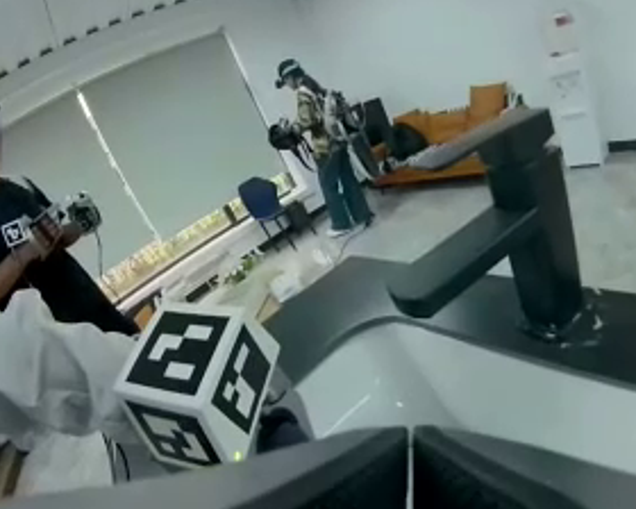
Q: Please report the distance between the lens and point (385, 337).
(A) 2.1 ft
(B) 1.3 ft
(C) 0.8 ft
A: B
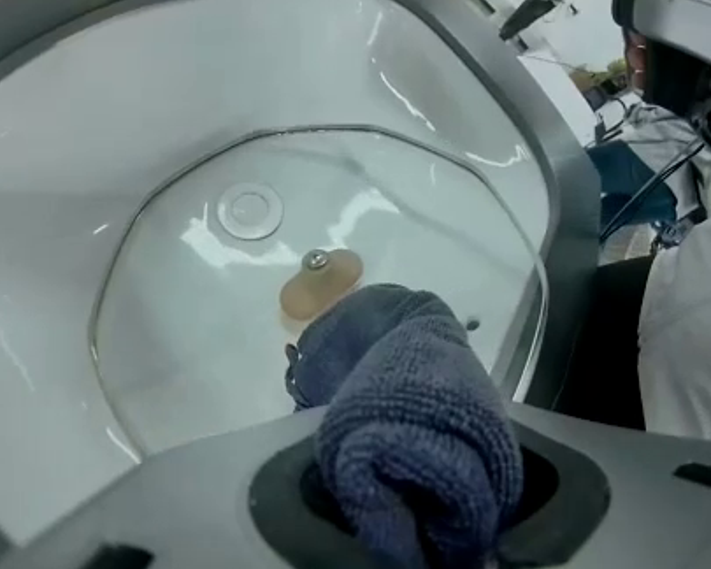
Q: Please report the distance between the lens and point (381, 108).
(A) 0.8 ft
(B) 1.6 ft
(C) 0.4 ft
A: A
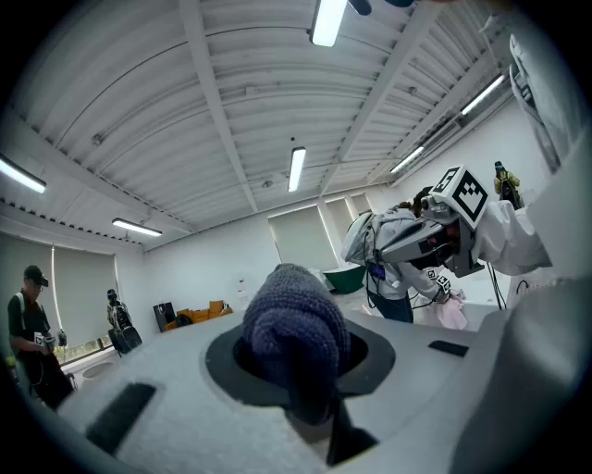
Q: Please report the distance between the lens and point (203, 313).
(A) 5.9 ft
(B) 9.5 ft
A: B
